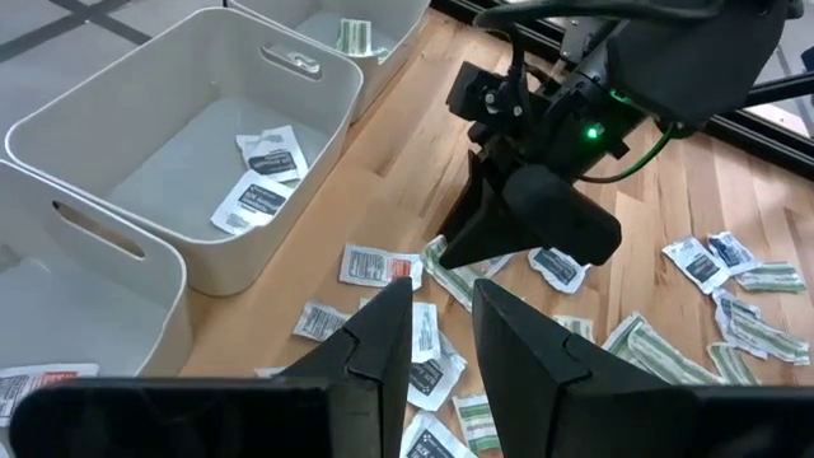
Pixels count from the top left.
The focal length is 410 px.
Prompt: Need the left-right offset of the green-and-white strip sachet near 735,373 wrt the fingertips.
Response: 10.3 inches to the right

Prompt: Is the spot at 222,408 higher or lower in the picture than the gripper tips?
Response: lower

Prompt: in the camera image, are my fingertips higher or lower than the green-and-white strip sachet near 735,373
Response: higher

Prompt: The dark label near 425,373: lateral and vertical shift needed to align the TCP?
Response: 0.0 inches to the left / 5.0 inches down

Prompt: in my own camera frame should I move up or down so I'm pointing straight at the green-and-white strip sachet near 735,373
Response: down

